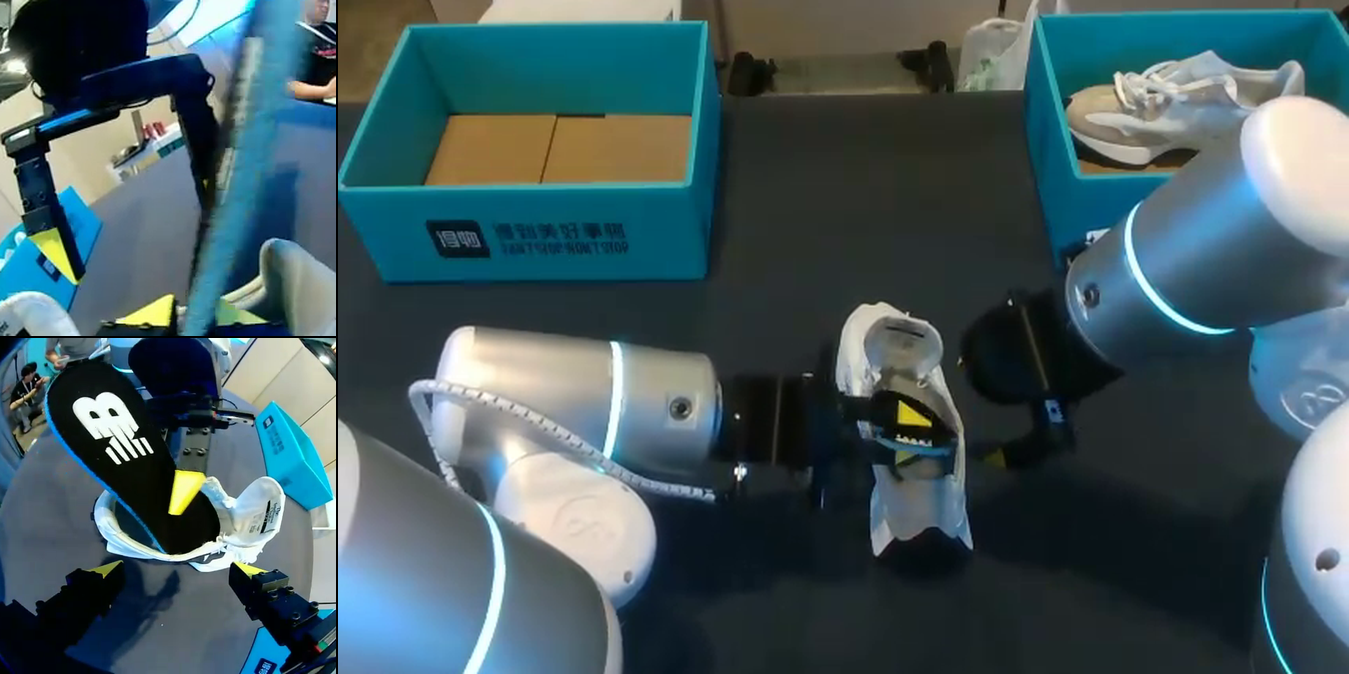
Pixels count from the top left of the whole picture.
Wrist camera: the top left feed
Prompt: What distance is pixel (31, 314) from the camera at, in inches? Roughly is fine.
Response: 5 inches

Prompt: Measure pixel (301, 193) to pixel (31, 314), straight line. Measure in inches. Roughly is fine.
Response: 13 inches

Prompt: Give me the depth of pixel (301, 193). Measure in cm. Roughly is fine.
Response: 32 centimeters

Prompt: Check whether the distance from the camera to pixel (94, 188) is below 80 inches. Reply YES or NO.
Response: NO

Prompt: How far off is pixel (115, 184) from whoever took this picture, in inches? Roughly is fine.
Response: 104 inches

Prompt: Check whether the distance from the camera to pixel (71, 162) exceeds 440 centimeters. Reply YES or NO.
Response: NO

